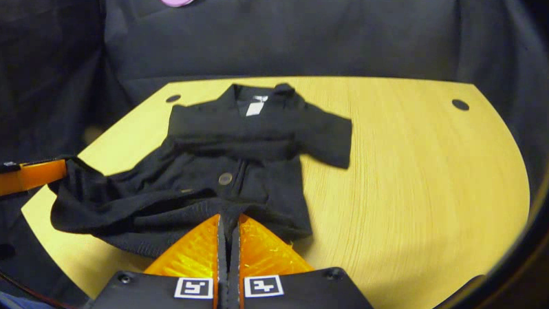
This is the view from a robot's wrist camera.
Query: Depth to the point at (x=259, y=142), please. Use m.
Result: 0.346 m
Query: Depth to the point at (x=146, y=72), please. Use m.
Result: 0.903 m
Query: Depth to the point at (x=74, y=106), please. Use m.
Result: 0.709 m
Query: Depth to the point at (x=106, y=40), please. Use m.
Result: 0.785 m
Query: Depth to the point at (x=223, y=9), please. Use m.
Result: 0.619 m
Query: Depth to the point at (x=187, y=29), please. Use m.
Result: 0.703 m
